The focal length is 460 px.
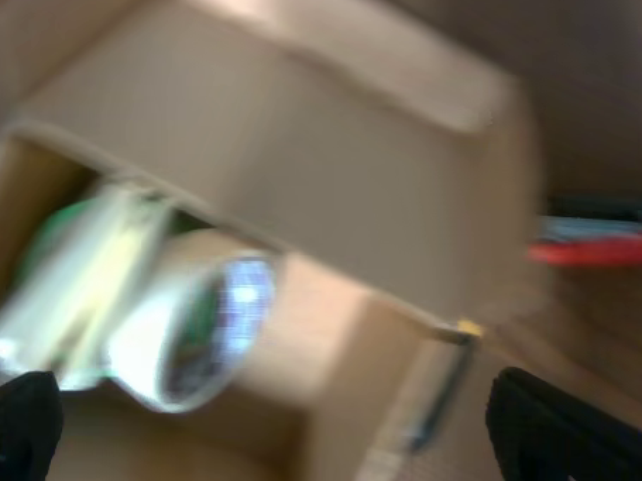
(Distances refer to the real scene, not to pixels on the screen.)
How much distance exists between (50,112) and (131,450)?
0.177m

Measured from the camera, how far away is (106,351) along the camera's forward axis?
0.563ft

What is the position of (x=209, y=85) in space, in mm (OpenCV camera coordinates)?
(-53, -73, 211)

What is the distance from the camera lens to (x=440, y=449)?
1.020 ft

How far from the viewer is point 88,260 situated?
159mm

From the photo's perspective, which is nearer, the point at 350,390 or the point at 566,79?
the point at 350,390

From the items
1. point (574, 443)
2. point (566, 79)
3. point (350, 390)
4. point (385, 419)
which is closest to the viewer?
point (574, 443)

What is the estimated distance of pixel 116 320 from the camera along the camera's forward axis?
168mm

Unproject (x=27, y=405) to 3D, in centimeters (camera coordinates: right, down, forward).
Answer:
(-5.4, 3.0, 7.9)

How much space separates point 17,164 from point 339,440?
0.635ft

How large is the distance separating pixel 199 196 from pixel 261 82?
0.085 m

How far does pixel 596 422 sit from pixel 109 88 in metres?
0.193

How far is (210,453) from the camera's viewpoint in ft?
0.891

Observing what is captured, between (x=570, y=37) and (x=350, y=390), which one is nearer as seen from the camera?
(x=350, y=390)

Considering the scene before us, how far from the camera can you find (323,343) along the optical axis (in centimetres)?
28.9

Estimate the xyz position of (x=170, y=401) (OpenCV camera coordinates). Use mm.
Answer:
(-70, 74, 205)

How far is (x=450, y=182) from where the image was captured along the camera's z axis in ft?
0.809

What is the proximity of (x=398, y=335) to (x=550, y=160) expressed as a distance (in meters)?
0.163

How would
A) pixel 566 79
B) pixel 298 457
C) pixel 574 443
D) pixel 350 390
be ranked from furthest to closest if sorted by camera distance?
pixel 566 79 → pixel 298 457 → pixel 350 390 → pixel 574 443

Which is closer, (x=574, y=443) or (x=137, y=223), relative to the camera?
(x=574, y=443)

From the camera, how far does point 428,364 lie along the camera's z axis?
19.0 cm

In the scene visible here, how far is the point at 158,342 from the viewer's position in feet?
0.597

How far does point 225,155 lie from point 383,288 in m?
0.086
